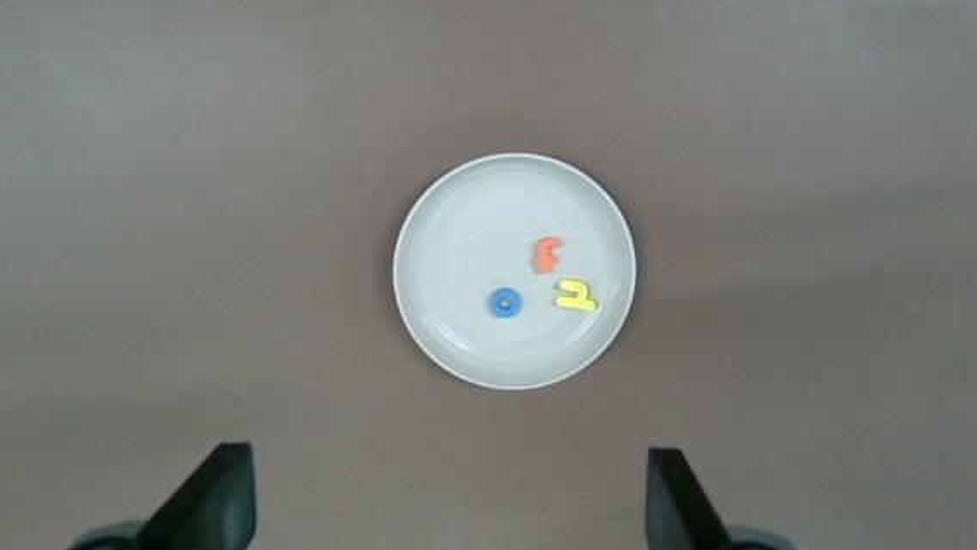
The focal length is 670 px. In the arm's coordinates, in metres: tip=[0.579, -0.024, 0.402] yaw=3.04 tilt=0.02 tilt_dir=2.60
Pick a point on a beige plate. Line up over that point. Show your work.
Beige plate: at (462, 236)
Going straight down, the gripper lands at: (476, 231)
Error right in the picture ~ -0.012 m
Error up in the picture ~ -0.003 m
Picture right, in the arm's axes = (cos(yaw), sin(yaw)) = (cos(3.04), sin(3.04)) = (-0.995, 0.101)
Picture up, in the arm's axes = (-sin(yaw), cos(yaw)) = (-0.101, -0.995)
Move = error right * picture right + error up * picture up = -0.012 * (-0.995, 0.101) + (-0.003) * (-0.101, -0.995) = (0.012, 0.002) m
Target = tip + move = (0.579, -0.024) + (0.012, 0.002) = (0.591, -0.022) m
Distance to move = sqrt(0.012**2 + 0.002**2) = 0.012 m
Lined up before moving (within 0.02 m)? 0.012 < 0.02, so yes
